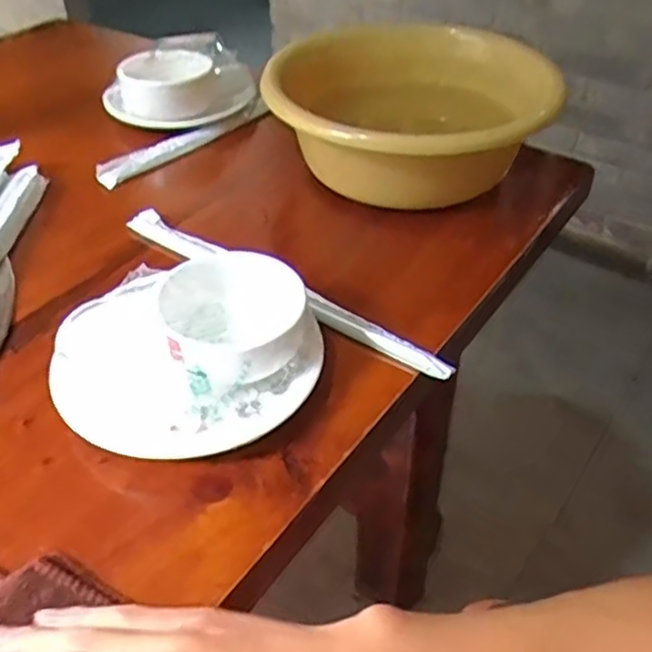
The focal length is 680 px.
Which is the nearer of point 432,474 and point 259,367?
point 259,367

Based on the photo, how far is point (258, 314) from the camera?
40.1 centimetres

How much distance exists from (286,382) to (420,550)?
2.001 ft

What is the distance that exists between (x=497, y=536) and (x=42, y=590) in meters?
0.94

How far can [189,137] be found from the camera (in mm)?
655

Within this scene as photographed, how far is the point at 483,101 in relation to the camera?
65.9 cm

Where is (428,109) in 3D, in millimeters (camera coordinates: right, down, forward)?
(105, -221, 692)

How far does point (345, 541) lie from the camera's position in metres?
1.13

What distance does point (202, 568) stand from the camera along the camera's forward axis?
342 millimetres

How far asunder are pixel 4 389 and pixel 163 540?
0.526ft

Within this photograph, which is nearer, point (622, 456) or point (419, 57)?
point (419, 57)

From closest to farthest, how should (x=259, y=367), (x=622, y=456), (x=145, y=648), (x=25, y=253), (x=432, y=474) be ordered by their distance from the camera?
(x=145, y=648)
(x=259, y=367)
(x=25, y=253)
(x=432, y=474)
(x=622, y=456)

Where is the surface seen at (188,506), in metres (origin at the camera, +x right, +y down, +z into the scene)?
(-0.075, 0.098, 0.368)

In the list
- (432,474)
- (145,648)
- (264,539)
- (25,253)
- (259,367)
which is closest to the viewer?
(145,648)

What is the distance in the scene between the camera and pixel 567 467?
135.4 centimetres

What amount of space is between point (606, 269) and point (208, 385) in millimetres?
1598

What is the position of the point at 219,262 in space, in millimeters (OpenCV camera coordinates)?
(-69, -41, 437)

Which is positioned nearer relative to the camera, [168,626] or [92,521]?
[168,626]

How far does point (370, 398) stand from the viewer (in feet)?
1.40

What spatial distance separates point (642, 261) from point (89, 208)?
1.48 meters

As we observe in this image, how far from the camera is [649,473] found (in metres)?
1.28

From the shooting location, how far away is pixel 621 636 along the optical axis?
0.913 feet

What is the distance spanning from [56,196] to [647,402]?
1.25 meters
